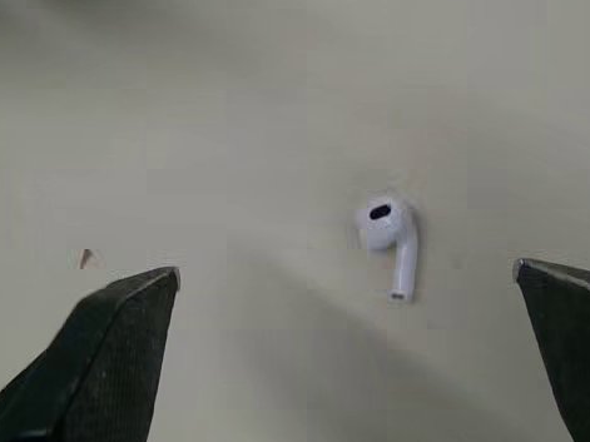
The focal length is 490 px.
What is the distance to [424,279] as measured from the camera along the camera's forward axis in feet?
0.495

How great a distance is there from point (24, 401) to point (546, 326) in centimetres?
8.5

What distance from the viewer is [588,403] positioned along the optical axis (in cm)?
7.5

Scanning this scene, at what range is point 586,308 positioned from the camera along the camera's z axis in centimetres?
7.5

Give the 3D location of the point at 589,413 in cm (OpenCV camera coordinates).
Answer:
(4.6, 3.0, 7.5)

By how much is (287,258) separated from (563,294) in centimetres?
9.0

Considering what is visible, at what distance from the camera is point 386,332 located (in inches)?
5.85

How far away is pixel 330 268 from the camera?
15.6cm

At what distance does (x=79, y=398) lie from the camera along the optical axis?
0.061m

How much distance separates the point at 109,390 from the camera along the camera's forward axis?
0.225ft

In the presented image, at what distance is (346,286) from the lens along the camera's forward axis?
0.507ft

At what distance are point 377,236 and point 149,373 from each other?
0.278 feet

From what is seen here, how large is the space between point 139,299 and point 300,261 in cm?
8.0

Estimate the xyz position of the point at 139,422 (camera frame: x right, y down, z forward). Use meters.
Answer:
(-0.025, 0.033, 0.080)

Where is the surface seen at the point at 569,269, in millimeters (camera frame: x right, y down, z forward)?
(52, 9, 90)

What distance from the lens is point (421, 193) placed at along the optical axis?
158 mm
